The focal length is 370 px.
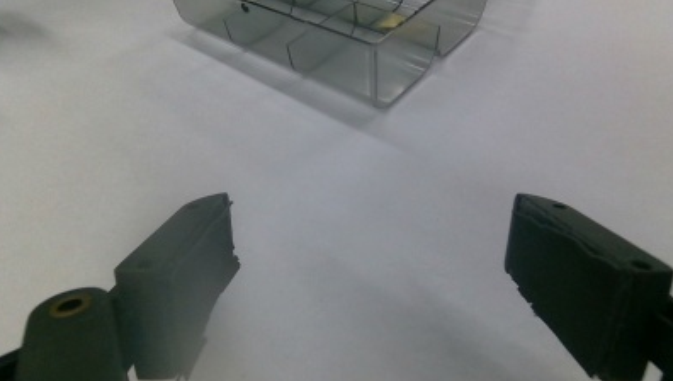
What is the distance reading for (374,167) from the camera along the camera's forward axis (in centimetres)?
17.6

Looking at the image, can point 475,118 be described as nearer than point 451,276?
No

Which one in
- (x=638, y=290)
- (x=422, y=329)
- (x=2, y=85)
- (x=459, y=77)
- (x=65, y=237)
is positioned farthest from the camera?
(x=2, y=85)

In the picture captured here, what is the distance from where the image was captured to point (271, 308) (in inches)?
5.45

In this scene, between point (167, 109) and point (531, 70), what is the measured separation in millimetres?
215

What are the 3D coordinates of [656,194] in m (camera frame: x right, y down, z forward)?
(0.132, 0.002, 0.151)

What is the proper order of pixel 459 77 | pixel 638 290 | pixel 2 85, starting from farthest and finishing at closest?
pixel 2 85, pixel 459 77, pixel 638 290

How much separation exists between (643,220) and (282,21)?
18.6cm

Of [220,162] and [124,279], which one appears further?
[220,162]

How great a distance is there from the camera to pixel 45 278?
0.514 ft

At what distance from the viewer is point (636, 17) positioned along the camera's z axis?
0.763 feet

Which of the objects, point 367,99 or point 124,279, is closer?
point 124,279

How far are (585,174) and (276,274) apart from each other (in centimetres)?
14.0

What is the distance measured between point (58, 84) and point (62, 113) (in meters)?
0.04

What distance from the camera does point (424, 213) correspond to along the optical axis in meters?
0.16

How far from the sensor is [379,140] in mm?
188

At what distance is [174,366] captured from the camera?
6.8 cm

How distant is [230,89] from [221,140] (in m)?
0.04

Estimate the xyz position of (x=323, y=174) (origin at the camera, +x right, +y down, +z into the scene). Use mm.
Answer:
(-6, -8, 177)

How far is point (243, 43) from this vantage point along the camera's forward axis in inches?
9.50

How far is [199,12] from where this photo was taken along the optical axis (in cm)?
25.0

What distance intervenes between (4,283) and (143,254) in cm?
14.2

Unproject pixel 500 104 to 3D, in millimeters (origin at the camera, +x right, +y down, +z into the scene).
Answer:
(87, -46, 195)
